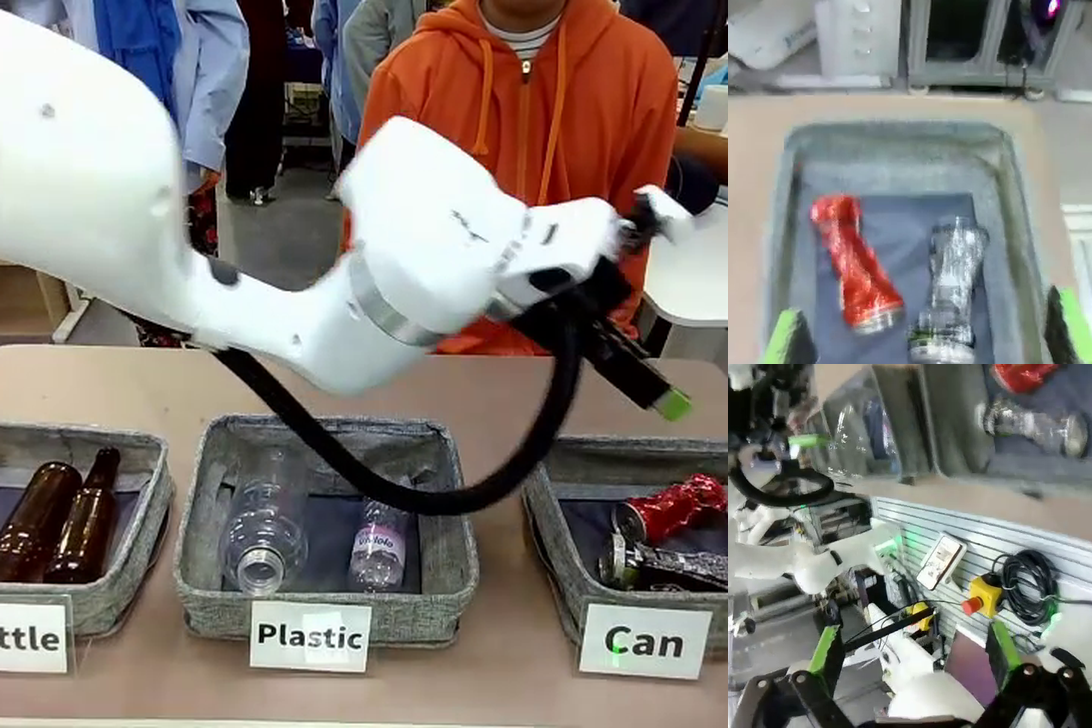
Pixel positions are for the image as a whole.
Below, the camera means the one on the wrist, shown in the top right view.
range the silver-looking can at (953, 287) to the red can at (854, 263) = 0.3 ft
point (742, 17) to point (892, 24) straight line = 2.8 ft
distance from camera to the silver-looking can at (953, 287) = 1.2 ft
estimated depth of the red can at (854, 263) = 1.2 ft
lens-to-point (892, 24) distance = 4.9 ft
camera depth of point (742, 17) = 6.2 ft
